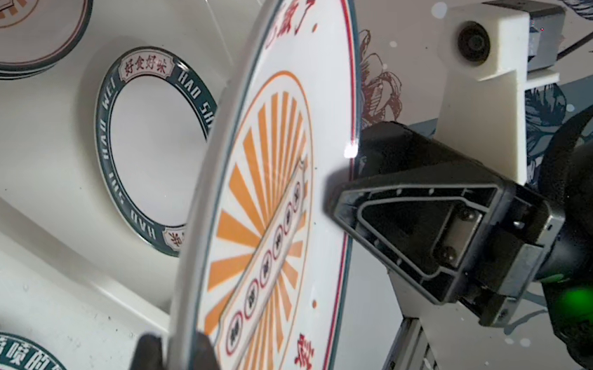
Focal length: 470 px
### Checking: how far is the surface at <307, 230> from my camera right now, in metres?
0.216 metres.

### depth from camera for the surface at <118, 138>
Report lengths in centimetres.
37.5 centimetres.

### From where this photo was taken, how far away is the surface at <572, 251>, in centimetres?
32.8 centimetres.

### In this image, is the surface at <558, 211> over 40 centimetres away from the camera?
No.

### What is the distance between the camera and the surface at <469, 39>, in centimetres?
26.5 centimetres.

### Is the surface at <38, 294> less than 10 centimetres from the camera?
No.

